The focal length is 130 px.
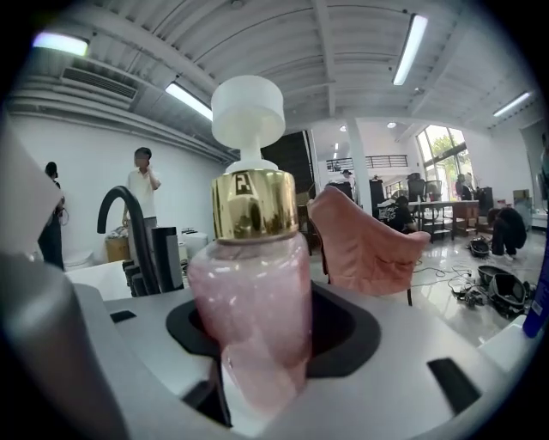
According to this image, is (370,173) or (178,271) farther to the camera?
(370,173)

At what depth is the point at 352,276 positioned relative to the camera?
2.000ft

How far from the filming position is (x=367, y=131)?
4297 millimetres

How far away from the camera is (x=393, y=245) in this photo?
1.682 feet

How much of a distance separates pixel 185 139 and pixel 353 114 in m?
3.69

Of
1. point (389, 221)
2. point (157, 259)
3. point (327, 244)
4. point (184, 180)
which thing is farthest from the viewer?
point (184, 180)

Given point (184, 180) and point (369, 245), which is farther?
point (184, 180)

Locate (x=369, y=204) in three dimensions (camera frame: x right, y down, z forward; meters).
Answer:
(1.785, -0.263, 2.110)

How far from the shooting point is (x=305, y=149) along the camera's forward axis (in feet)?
10.89

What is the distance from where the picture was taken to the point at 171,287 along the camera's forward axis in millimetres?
111

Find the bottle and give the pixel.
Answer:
(253, 284)

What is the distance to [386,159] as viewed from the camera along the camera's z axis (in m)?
5.98

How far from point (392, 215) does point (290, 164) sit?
3.08 metres

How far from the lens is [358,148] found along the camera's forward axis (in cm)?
215.6

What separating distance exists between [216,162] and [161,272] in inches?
169.95

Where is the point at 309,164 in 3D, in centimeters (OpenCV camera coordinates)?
(104.7, -160.7, 365.5)

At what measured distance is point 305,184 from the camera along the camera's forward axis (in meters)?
4.15

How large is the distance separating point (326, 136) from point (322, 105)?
226.8 centimetres
